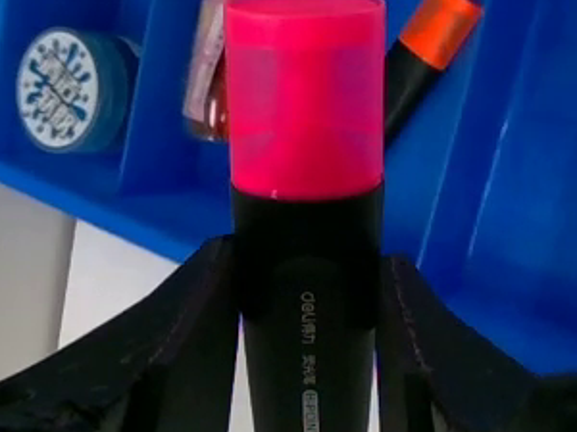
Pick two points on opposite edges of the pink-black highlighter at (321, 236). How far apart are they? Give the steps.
Real size: about 2.5 cm
Edge pixels: (235, 236), (379, 236)
Size in the image = 379 - 235 = 144 px
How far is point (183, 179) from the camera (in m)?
0.412
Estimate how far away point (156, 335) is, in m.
0.096
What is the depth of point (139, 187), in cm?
38.5
